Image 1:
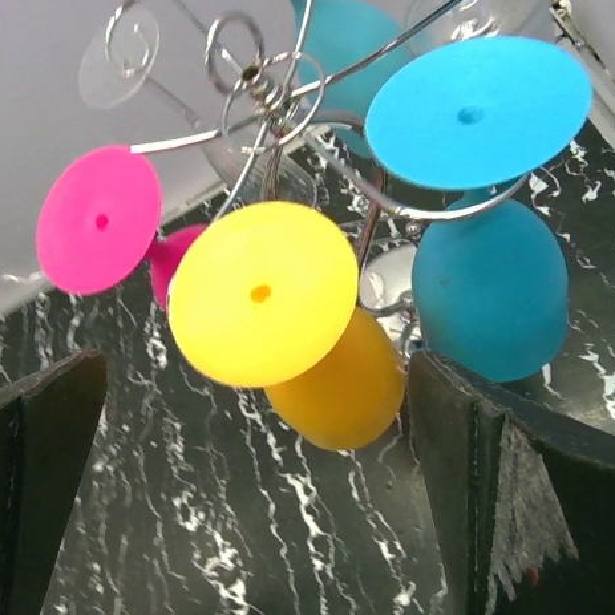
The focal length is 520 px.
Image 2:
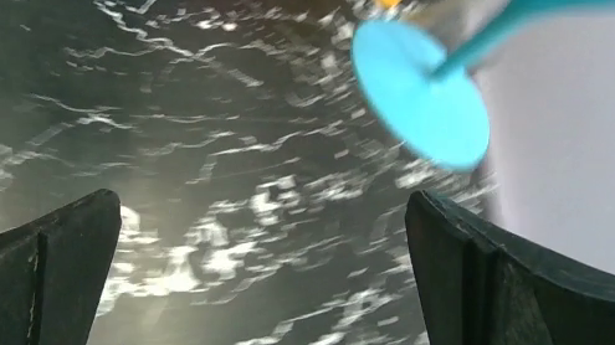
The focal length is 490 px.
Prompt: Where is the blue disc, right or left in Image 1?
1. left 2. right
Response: 2. right

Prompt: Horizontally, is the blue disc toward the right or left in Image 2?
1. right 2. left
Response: 1. right

